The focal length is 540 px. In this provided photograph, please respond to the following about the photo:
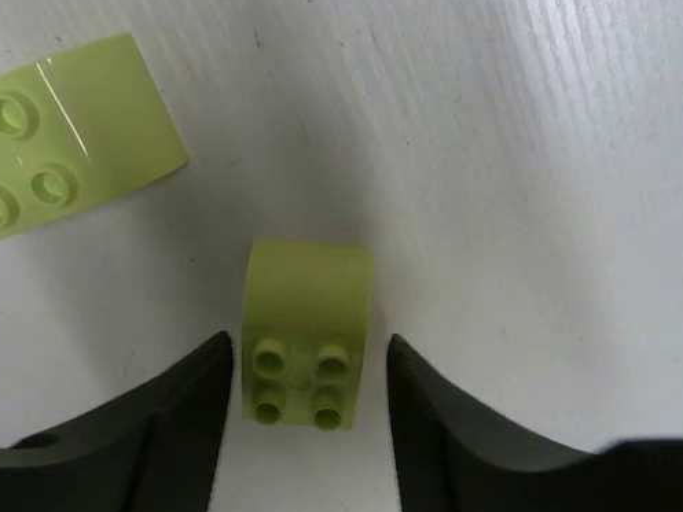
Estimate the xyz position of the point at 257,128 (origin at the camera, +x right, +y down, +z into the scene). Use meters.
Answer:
(-0.020, -0.031, 0.133)

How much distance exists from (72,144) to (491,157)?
9.7 cm

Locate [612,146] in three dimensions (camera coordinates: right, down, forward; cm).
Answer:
(6.6, -2.7, 13.2)

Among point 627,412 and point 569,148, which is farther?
point 627,412

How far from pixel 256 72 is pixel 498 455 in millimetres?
99

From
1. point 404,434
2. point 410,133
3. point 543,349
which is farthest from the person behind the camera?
point 543,349

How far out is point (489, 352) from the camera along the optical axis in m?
0.158

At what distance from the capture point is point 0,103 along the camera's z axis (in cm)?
11.2

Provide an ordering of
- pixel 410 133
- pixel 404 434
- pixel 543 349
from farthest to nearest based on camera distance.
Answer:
pixel 543 349, pixel 410 133, pixel 404 434

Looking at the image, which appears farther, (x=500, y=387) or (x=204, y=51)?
(x=500, y=387)

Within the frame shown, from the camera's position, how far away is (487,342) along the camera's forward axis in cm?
15.7

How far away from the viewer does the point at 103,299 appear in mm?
154

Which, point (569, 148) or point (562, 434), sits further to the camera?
point (562, 434)

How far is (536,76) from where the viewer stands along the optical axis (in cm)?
12.6

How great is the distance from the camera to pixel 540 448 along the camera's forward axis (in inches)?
2.84

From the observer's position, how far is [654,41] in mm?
123

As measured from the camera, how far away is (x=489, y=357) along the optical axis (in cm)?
15.9

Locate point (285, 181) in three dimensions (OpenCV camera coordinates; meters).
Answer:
(-0.014, -0.019, 0.138)

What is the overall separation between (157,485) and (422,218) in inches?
3.54

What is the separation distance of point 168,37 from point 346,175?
0.171ft

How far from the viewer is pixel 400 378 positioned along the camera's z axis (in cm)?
11.3

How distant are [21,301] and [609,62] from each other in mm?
168

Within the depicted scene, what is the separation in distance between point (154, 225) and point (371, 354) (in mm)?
72
